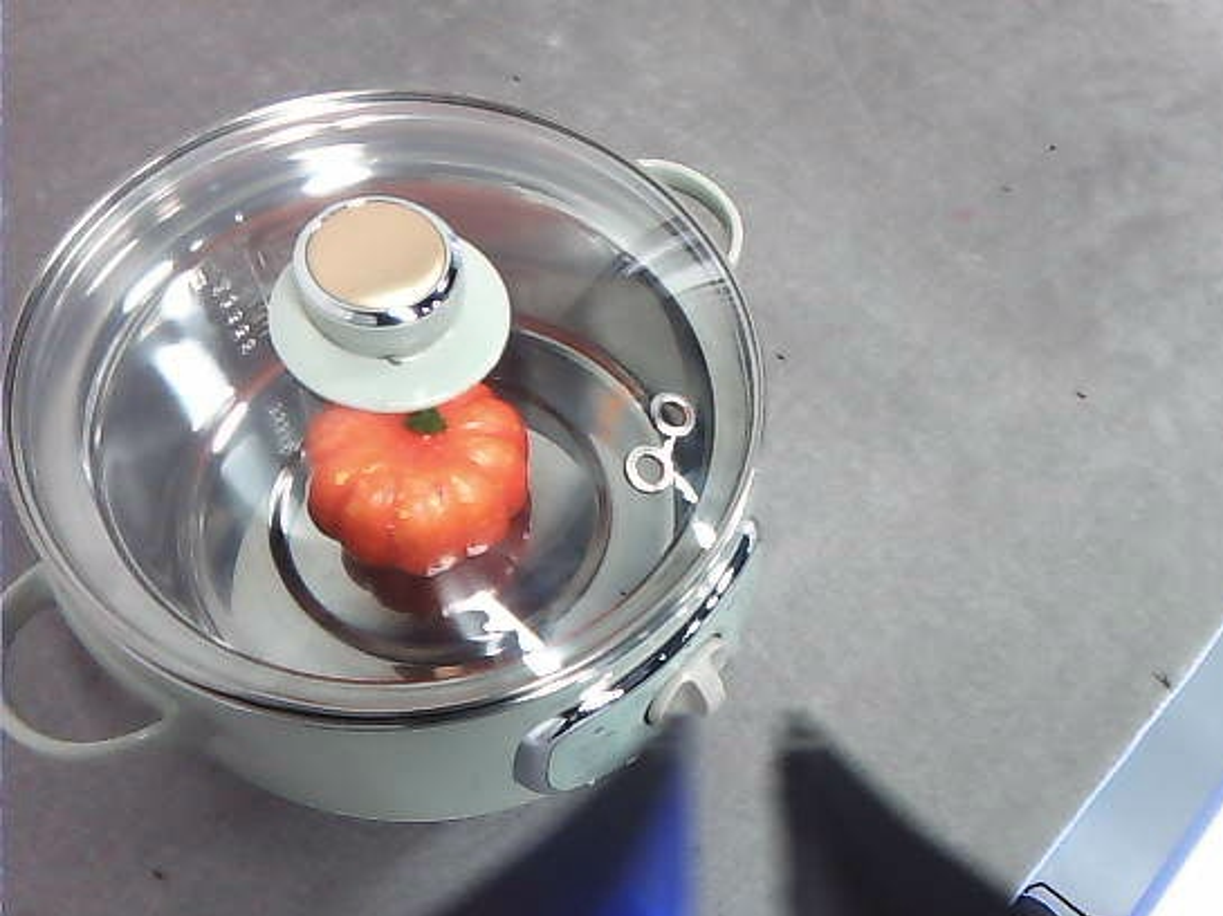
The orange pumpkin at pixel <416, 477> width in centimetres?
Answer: 5.3
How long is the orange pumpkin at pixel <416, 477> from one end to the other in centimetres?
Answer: 7.9
